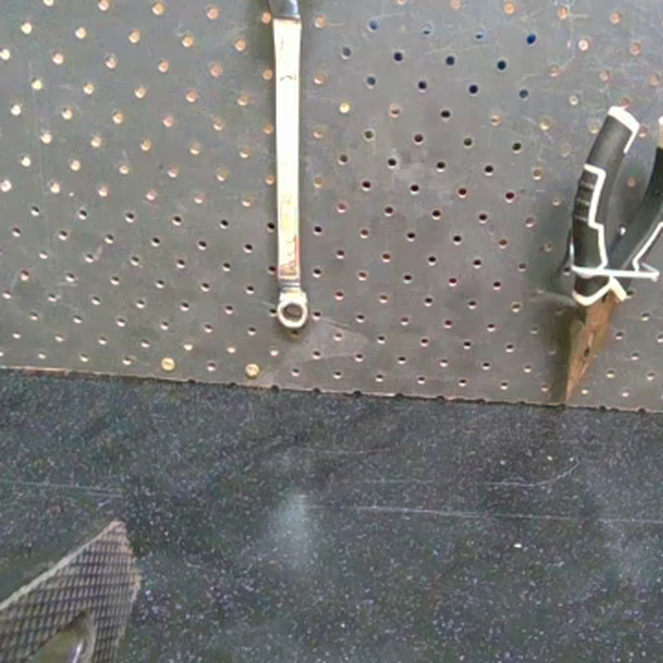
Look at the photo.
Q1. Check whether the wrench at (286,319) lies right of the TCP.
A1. no

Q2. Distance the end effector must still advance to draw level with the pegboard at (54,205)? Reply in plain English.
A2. Roughly 241 mm ahead of the tips.

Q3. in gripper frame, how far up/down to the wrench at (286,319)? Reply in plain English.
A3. The gripper should go 77 mm down.

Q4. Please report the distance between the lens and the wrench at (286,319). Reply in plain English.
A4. Its depth is about 354 mm.

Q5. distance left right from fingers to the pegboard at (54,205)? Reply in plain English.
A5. Should be 211 mm left.

